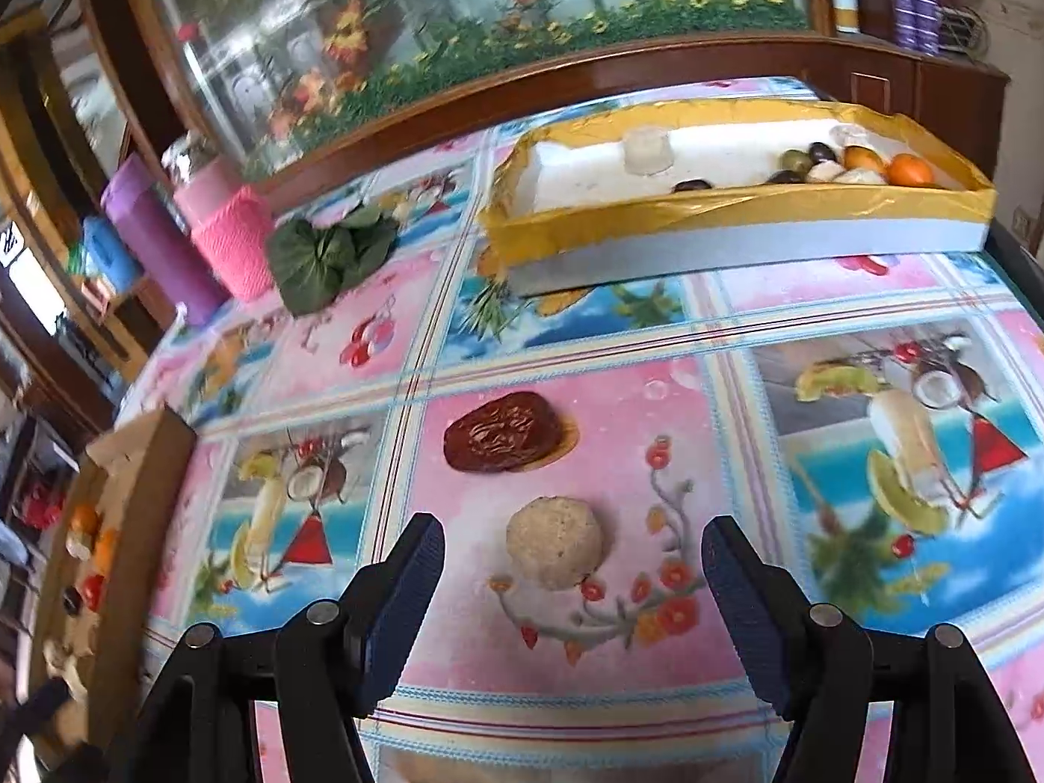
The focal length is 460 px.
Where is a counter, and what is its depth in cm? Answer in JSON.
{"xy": [840, 303], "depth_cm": 18.6}
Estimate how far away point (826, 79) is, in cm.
86.8
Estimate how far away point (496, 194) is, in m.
0.237
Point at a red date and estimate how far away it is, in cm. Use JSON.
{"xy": [501, 443], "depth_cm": 16.1}
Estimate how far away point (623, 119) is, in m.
0.315
